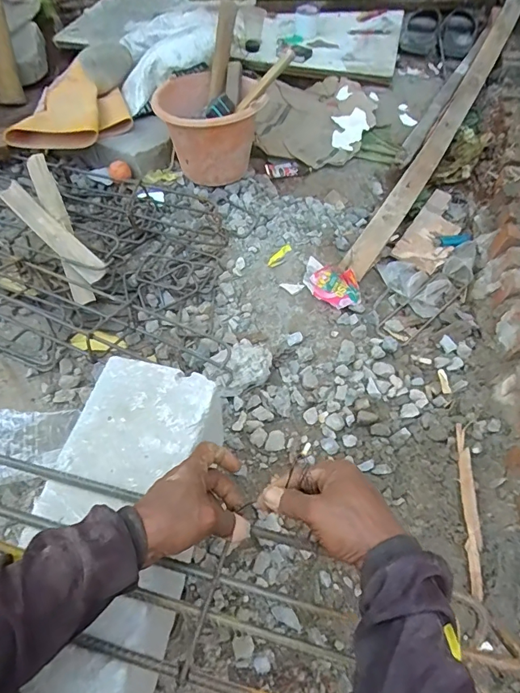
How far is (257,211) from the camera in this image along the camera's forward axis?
1.000 metres

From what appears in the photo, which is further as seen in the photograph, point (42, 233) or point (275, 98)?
point (275, 98)

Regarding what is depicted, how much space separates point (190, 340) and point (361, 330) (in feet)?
1.083

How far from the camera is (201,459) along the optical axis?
0.430 meters

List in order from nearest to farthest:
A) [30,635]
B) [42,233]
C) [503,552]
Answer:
1. [30,635]
2. [503,552]
3. [42,233]

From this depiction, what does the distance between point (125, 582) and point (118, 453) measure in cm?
18.6

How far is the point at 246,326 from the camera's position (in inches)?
33.58

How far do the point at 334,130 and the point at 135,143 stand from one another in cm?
51.7

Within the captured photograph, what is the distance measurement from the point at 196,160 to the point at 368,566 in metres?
0.896

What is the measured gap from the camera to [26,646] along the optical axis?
0.947ft

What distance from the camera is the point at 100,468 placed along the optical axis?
48.3 cm

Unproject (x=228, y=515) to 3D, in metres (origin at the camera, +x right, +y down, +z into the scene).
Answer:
(-0.030, 0.162, 0.419)

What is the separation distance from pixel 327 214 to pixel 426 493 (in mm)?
666

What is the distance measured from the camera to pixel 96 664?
15.05 inches

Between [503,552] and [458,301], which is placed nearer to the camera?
[503,552]

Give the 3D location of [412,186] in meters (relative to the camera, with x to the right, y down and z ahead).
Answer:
(0.350, -0.367, 1.011)

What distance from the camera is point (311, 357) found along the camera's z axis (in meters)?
0.809

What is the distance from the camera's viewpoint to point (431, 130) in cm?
109.0

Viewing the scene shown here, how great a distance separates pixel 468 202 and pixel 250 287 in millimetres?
588

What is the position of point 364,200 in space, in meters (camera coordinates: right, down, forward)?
(0.255, -0.358, 1.076)

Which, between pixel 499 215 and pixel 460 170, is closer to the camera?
pixel 499 215

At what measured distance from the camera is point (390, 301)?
914 mm

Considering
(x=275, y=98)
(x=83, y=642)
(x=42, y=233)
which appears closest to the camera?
(x=83, y=642)
